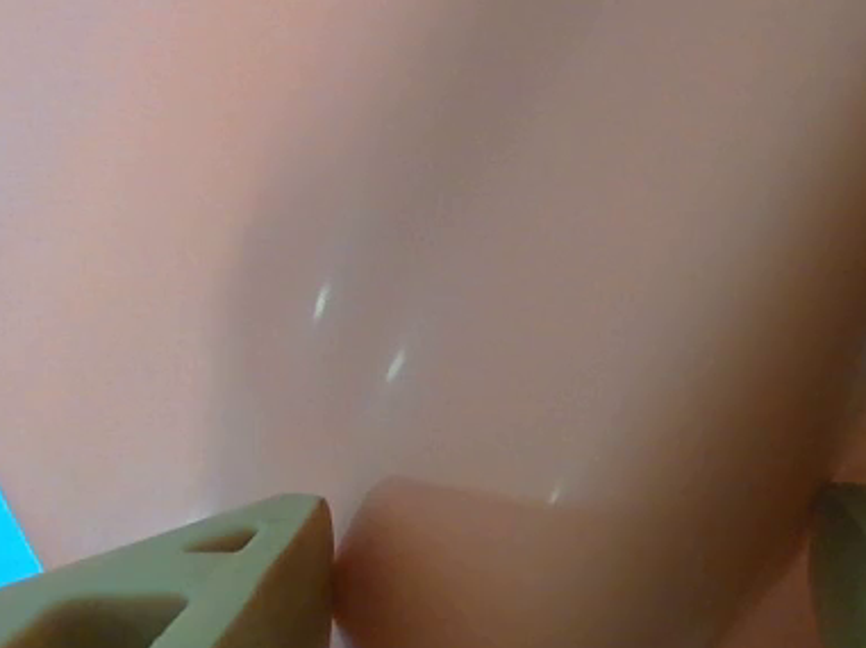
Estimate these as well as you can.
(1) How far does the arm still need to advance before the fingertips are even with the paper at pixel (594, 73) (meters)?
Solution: around 0.008 meters
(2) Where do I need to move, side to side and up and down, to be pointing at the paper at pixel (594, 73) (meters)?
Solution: 0.002 meters to the right, then 0.047 meters up
